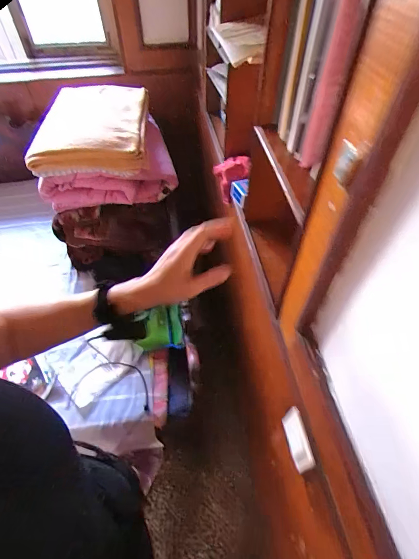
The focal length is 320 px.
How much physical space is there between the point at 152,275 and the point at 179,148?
1222 mm

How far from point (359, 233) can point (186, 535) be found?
1.41 m

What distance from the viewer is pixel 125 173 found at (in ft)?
3.50

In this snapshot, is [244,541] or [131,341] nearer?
[131,341]

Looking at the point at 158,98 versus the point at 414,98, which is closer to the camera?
the point at 414,98

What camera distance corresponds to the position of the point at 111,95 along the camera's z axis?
134.2cm

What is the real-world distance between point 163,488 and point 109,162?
1289mm

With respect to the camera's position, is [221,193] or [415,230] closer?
[415,230]

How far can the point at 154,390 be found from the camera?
1016 mm

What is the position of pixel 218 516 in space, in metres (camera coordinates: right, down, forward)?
(0.034, 0.945, 1.265)

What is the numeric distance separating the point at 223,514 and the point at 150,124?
165.6 cm

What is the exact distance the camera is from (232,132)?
1.20 meters

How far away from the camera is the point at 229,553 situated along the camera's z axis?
3.937ft

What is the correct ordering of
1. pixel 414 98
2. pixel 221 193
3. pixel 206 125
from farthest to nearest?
pixel 206 125 > pixel 221 193 > pixel 414 98

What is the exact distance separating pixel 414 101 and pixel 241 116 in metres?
0.95

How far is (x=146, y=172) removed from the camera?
1104mm

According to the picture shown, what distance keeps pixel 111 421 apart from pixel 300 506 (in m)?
0.56

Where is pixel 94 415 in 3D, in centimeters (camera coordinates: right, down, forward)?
(-34.8, 41.0, 96.0)

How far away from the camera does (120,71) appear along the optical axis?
140.8cm

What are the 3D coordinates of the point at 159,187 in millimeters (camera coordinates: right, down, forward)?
(-189, -351, 1204)

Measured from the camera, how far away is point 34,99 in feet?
4.35

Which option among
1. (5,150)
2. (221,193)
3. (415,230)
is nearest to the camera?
(415,230)

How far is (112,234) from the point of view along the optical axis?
122.3 centimetres
